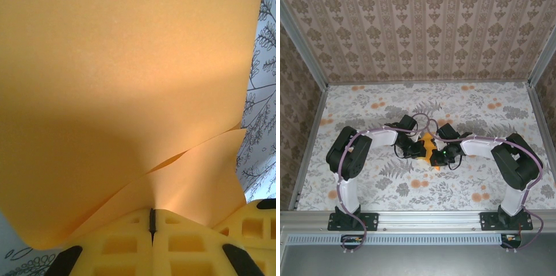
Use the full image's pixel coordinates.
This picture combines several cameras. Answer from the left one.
Q1. In the gripper frame, what is the left/right and up/down move toward the folded orange paper located at [106, 103]?
a. left by 0.013 metres, down by 0.053 metres b. left by 0.013 metres, up by 0.053 metres
A1. b

